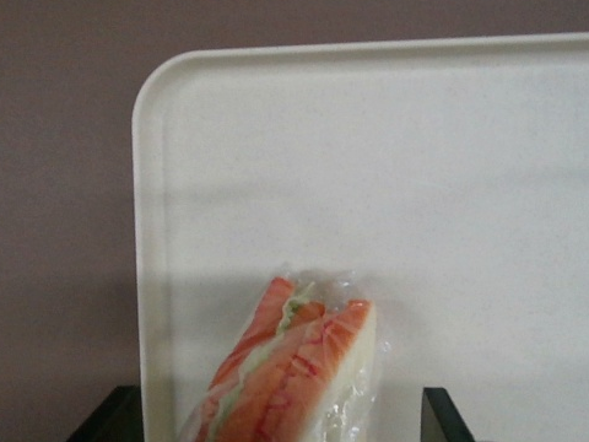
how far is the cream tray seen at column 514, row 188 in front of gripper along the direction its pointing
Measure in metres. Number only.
0.068

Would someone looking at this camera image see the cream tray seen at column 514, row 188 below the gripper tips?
no

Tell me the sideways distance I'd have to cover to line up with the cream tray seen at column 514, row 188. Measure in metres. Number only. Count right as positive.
+0.102

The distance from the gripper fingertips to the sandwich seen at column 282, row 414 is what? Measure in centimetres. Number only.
0.7

